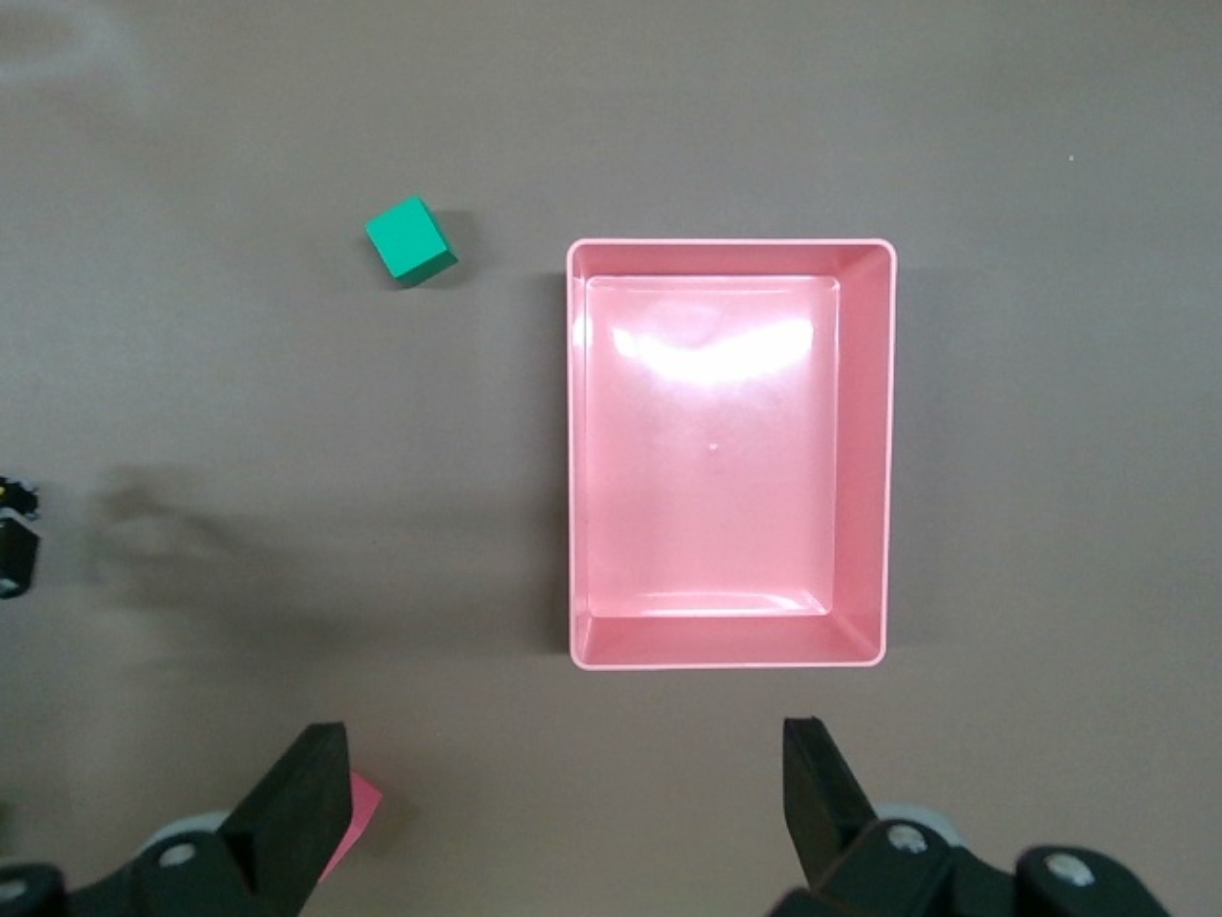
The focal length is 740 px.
Which way along the image's horizontal axis does the pink bin located at x=732, y=362 need to go to meet the green cube located at x=409, y=239? Reply with left or right.
left
Considering the gripper fingers open to 0.8 in, is the green cube located at x=409, y=239 narrow enough to fit between them? Reply YES or NO.
NO.
